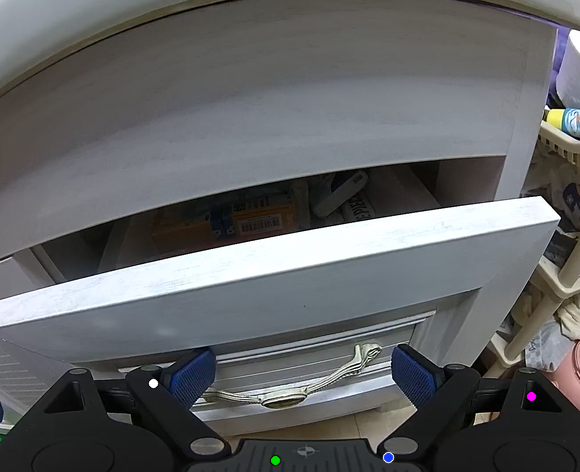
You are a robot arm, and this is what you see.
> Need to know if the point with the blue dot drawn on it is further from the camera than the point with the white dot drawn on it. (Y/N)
N.
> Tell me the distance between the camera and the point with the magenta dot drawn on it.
About 64mm.
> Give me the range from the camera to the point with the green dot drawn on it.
About 47mm.
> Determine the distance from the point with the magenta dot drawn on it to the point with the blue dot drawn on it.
About 52mm.
